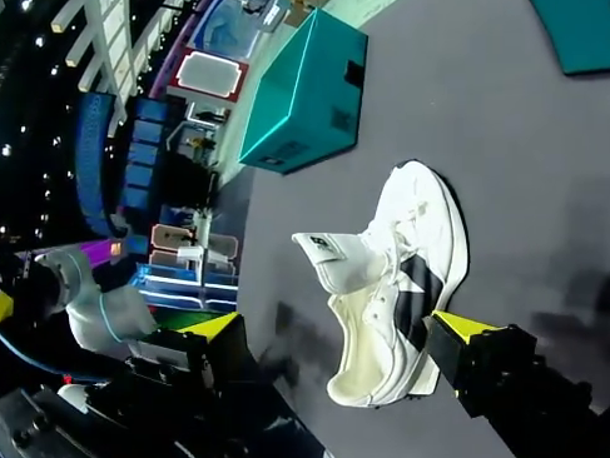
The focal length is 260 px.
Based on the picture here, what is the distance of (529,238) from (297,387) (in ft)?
1.82

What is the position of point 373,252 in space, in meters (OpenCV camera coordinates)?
(0.065, 0.022, 0.244)

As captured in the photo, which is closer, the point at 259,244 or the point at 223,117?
the point at 259,244

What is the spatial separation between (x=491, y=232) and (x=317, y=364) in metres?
0.41

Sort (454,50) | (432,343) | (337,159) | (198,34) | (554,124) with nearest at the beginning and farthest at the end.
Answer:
(432,343) → (554,124) → (454,50) → (337,159) → (198,34)

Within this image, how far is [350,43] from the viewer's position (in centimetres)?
45.8

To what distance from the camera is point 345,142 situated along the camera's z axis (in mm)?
466

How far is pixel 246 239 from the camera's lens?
1.05 m

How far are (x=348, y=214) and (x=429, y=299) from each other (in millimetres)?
250

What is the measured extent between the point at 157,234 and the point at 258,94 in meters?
6.51

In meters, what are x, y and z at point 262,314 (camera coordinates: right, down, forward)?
(-0.135, 0.262, 0.782)

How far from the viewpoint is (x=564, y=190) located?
0.15 m

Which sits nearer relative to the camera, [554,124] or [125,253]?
[554,124]

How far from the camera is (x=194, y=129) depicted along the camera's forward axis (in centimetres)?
656.1

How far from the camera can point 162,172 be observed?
630.6 cm

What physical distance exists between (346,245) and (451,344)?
16.1 centimetres

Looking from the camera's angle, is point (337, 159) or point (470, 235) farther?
point (337, 159)

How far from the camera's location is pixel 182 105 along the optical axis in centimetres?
634.6

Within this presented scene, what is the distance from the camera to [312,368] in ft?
1.62

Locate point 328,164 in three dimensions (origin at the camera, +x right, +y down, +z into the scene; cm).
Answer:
(4.9, -13.8, 55.4)

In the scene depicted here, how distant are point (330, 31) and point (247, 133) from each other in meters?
0.39

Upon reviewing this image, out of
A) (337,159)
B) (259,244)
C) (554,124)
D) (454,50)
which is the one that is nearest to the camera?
(554,124)

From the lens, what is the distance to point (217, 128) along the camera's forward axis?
6.79 m
